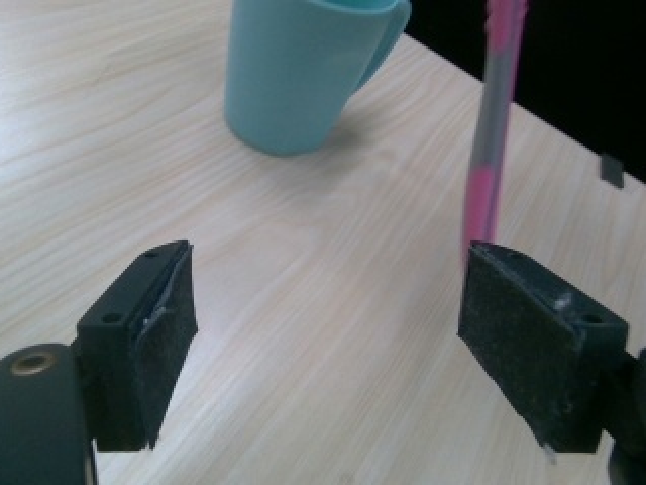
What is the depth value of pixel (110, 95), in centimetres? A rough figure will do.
26
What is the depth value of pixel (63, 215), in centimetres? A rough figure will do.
20
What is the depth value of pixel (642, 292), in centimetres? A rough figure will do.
33
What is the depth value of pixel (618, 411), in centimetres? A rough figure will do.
7
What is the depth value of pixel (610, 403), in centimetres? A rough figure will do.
7
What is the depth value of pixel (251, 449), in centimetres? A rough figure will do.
17
